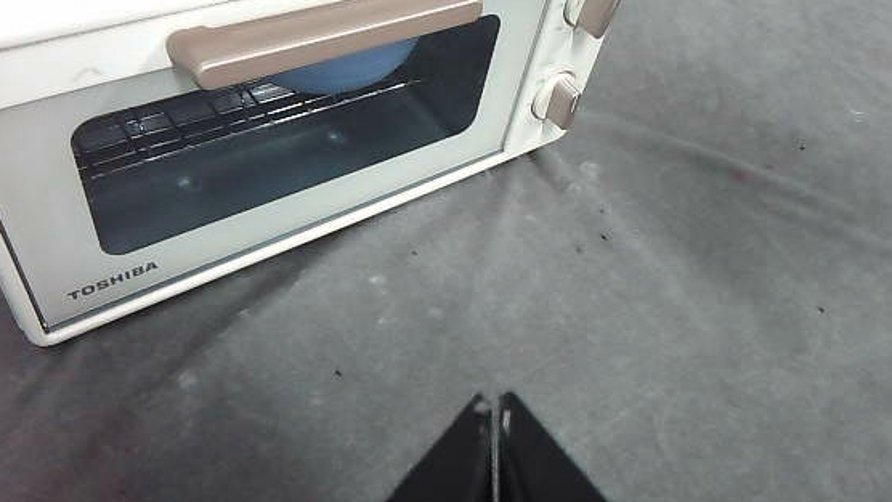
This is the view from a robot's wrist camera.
Q1. Give the along-axis distance from the fingertip plane to the blue bowl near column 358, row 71.
A1. Roughly 265 millimeters.

Q2. How far should the fingers shift up or down, in the wrist frame, to be in line with the blue bowl?
A2. Shift 23 millimeters up to line up.

Q3. How far sideways must you move the gripper to be aligned with the blue bowl?
A3. Around 70 millimeters to the left.

